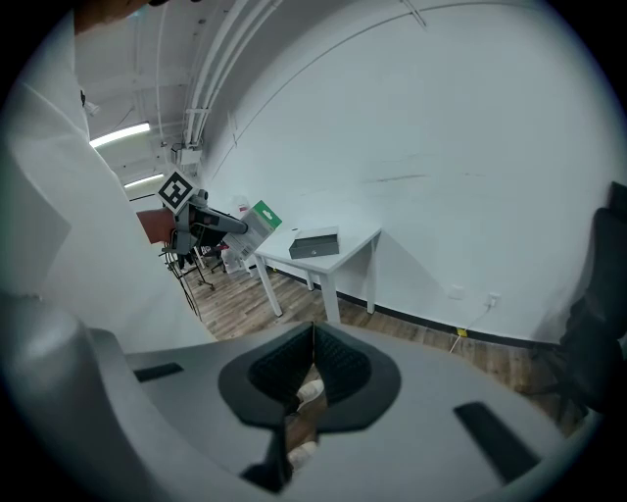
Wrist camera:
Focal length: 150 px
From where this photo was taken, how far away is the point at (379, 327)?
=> Approximately 38.1in.
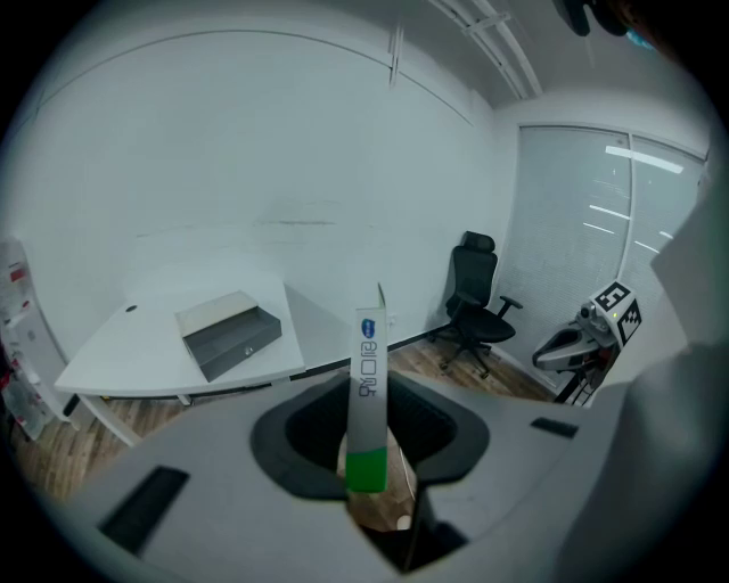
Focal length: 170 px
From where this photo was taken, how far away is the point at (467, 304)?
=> Approximately 47.0in.
